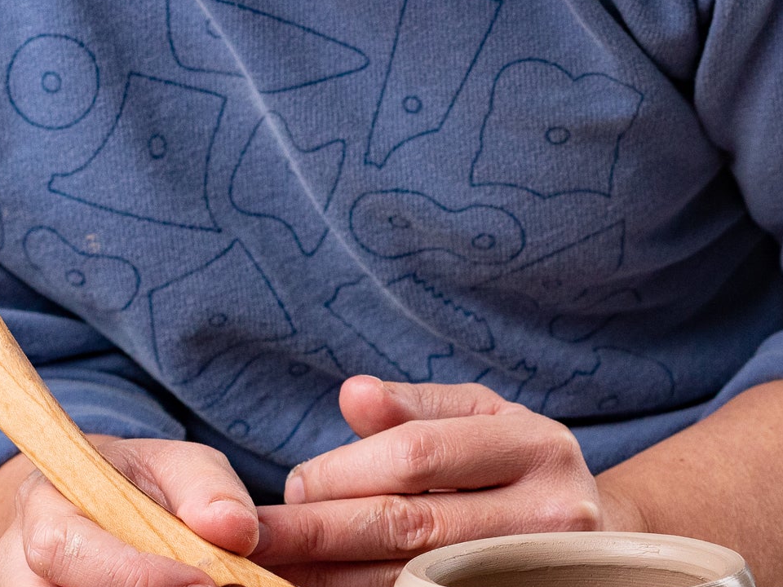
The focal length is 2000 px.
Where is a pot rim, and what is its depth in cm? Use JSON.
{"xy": [591, 549], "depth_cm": 56.0}
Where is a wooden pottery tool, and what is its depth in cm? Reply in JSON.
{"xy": [90, 482], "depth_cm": 58.0}
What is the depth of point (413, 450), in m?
0.609
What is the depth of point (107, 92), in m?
0.811
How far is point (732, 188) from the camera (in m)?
0.861
